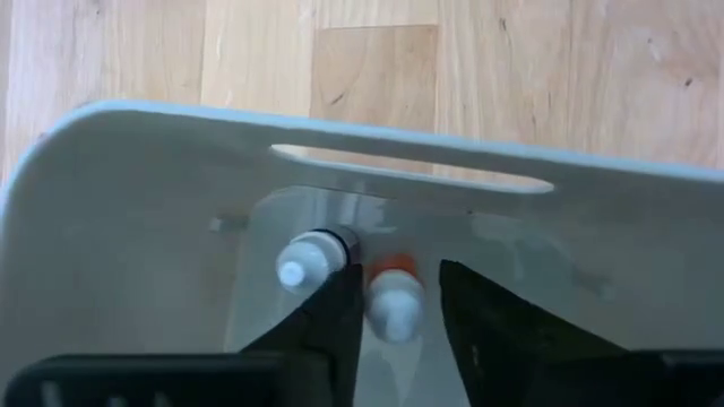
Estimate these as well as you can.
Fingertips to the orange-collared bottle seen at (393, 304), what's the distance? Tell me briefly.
My estimate: 20 millimetres.
